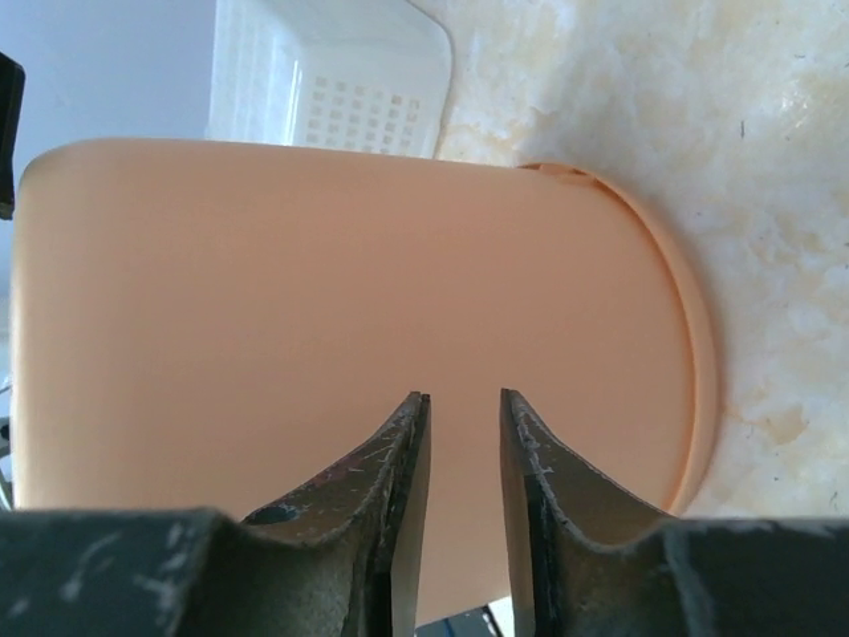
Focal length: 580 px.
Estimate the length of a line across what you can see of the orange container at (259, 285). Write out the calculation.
Actual size ≈ 24.9 cm
Edges: (14, 362), (714, 408)
Apparent size = √((714 − 14)² + (408 − 362)²) = 702 px
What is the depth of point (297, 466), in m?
0.161
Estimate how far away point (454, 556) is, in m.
0.186
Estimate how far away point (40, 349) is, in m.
0.147
